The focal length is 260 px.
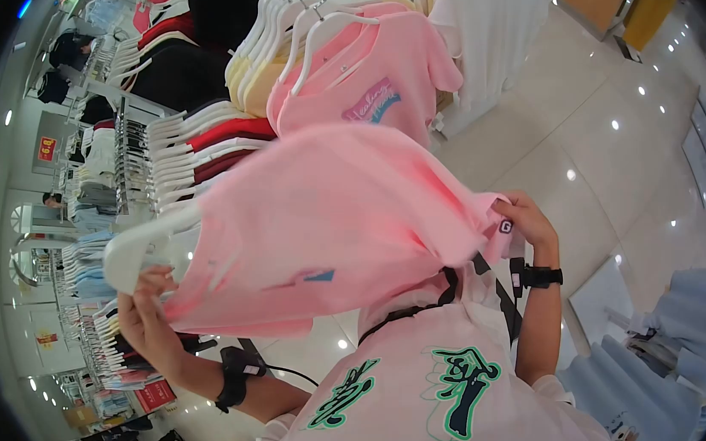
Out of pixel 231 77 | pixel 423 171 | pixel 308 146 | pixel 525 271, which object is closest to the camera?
pixel 308 146

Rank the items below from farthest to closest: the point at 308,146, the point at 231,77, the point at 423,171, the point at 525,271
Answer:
the point at 231,77 → the point at 525,271 → the point at 423,171 → the point at 308,146

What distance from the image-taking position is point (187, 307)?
28.0 centimetres

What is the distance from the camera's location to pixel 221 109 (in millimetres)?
526

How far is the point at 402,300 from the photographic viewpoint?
0.447 meters

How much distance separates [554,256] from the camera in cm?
32.2

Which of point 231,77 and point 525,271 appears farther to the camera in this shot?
point 231,77

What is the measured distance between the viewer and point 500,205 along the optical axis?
36.7cm

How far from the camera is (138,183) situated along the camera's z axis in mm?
433

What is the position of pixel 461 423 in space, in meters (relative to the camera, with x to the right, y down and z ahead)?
(0.088, 0.170, 0.155)

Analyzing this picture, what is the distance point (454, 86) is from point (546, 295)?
55.6 centimetres

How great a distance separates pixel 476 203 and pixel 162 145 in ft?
2.157

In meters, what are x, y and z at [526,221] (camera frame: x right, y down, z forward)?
(0.264, 0.001, 0.338)

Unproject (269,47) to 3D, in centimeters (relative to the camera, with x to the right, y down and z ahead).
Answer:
(-16.9, -34.1, 41.7)

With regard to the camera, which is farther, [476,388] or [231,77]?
[231,77]

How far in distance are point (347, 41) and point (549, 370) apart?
69.4 cm

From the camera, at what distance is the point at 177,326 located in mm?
309

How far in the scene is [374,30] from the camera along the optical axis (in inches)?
14.53

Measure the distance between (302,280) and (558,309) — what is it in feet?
1.415

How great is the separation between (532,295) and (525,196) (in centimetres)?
16.6

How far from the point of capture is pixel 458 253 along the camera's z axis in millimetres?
336

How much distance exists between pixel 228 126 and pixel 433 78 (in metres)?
0.504
